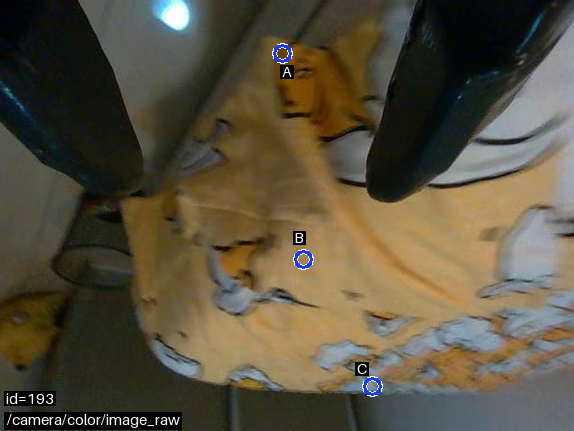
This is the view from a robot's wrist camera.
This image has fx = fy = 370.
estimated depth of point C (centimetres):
82.1
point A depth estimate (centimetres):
40.3
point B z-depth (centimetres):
40.3
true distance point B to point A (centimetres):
23.0
